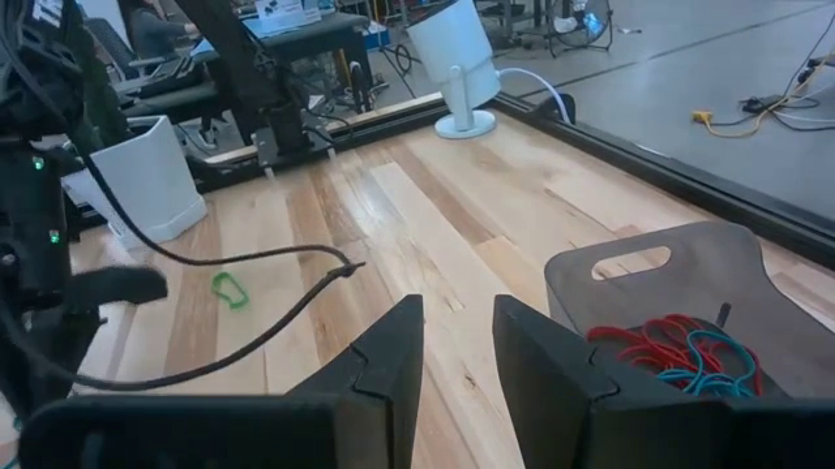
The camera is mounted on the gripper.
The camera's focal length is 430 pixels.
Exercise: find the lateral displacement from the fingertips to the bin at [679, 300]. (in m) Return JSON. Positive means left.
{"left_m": -0.175}
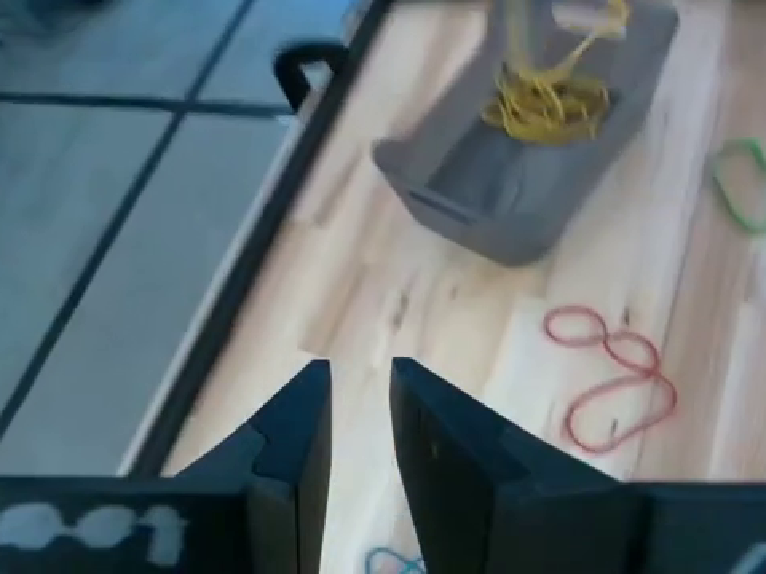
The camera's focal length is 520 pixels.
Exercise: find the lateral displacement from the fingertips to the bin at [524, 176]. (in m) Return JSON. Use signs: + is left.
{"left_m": -0.158}
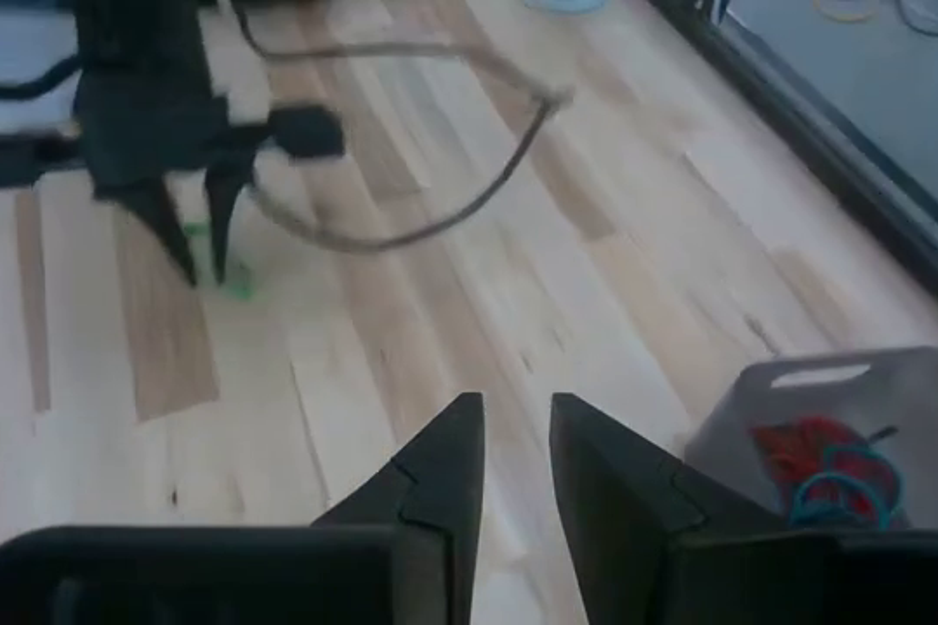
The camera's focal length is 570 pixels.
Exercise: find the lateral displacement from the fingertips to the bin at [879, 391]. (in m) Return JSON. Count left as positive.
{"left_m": -0.221}
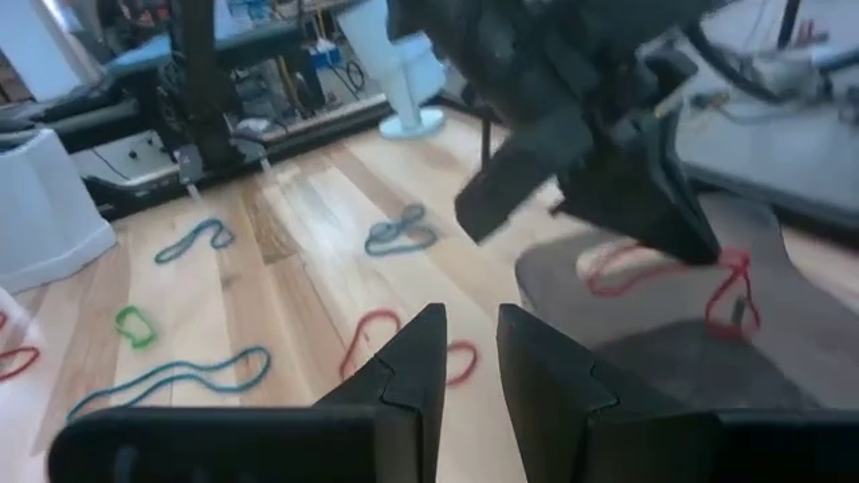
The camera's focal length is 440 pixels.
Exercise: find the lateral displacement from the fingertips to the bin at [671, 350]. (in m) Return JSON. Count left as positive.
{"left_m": -0.132}
